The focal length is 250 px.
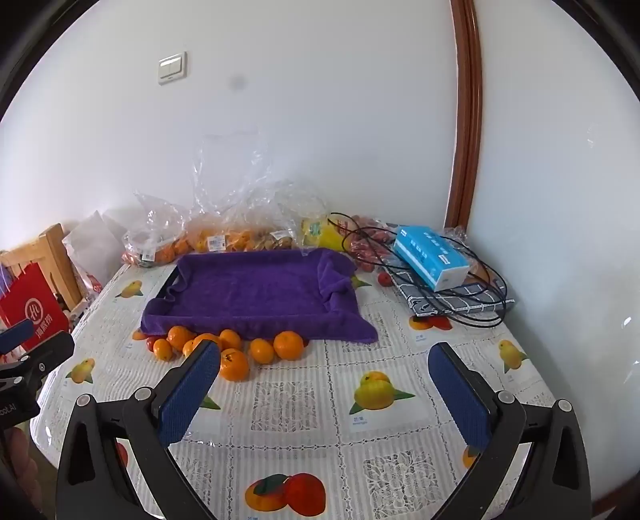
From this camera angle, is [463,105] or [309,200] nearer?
[309,200]

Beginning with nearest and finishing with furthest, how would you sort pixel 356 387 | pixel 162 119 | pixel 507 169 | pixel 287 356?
pixel 356 387 → pixel 287 356 → pixel 507 169 → pixel 162 119

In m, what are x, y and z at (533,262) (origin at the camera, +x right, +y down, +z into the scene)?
(0.438, -0.021, 0.378)

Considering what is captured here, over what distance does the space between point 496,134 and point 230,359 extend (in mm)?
726

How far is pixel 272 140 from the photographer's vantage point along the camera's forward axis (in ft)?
1.795

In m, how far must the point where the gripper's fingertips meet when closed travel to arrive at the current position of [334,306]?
0.248

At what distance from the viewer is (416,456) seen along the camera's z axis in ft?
0.663

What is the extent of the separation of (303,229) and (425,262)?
0.287 m

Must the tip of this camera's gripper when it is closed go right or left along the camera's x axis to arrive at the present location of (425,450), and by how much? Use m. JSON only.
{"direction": "right", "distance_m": 0.113}

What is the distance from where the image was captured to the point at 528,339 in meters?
0.382

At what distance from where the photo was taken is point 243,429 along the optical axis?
232 millimetres

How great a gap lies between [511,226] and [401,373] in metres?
0.431

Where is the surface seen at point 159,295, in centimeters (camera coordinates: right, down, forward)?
(-30.8, 4.4, 38.6)

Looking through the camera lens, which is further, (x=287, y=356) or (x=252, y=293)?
(x=252, y=293)

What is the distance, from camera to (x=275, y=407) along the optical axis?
262 mm

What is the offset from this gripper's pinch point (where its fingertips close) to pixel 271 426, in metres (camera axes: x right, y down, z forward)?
(-0.062, 0.140, 0.110)

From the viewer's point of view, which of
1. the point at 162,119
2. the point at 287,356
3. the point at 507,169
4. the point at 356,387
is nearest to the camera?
the point at 356,387

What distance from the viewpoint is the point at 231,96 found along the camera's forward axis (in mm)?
468

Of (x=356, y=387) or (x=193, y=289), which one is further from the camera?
(x=193, y=289)

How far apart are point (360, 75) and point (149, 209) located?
59.4 cm

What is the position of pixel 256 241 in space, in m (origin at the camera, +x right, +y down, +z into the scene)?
(-0.162, -0.074, 0.572)

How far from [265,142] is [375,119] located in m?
0.287

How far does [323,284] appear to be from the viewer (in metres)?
0.444

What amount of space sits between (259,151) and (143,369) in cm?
47.6

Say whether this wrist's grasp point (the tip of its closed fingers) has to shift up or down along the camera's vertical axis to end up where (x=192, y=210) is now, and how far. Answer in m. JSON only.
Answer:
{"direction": "up", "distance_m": 0.157}

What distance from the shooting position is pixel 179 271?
46.7 centimetres

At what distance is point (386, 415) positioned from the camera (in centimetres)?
25.1
